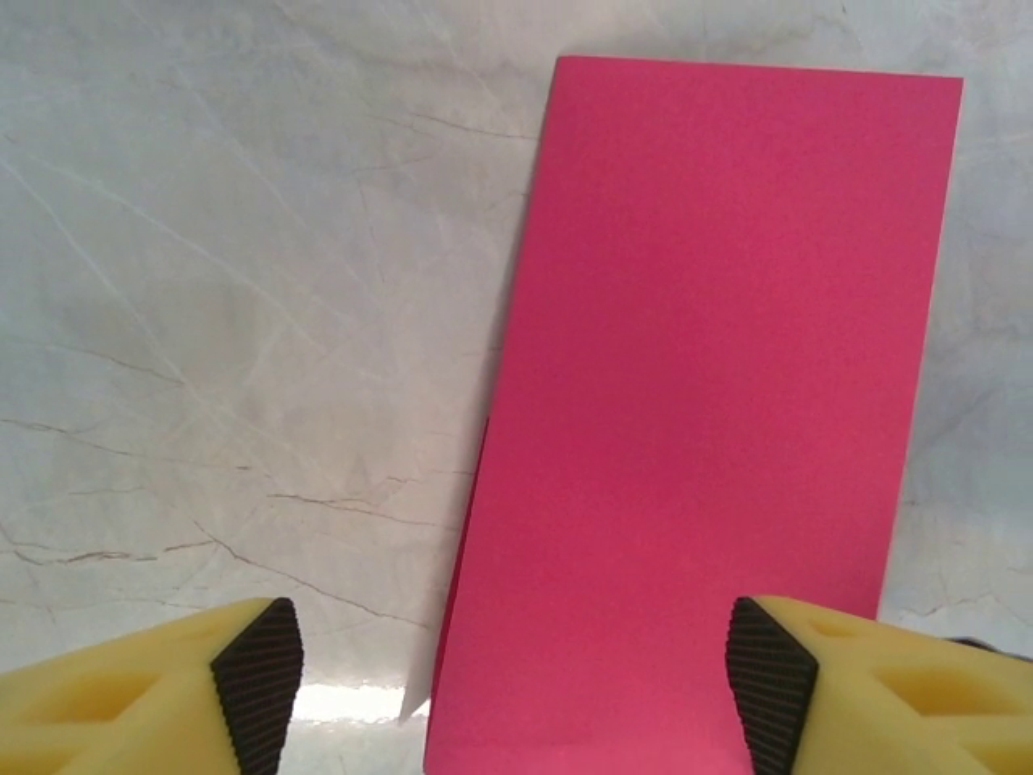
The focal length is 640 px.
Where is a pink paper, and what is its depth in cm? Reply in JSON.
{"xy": [698, 439], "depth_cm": 17.3}
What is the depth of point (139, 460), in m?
0.134
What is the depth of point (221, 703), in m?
0.070
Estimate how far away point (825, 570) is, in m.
0.176
